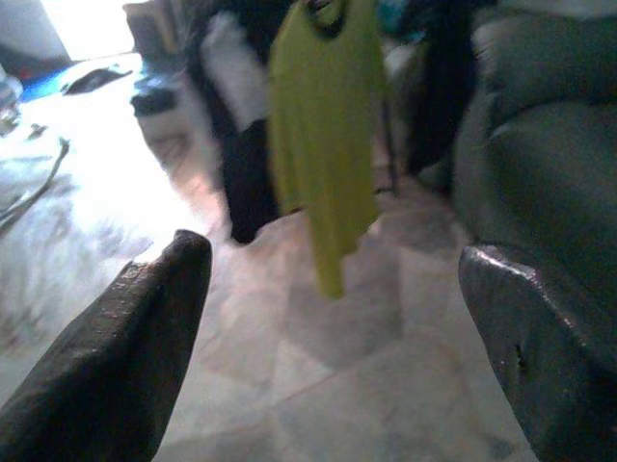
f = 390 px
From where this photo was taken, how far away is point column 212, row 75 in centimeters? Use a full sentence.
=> Relative to the camera, point column 212, row 75 sits at a depth of 48.7 cm.
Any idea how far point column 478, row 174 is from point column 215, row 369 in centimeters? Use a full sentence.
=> Going straight from point column 478, row 174 to point column 215, row 369 covers 77.3 cm.
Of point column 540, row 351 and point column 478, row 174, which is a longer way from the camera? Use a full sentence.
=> In this photo, of point column 540, row 351 and point column 478, row 174, the more distant one is point column 478, row 174.
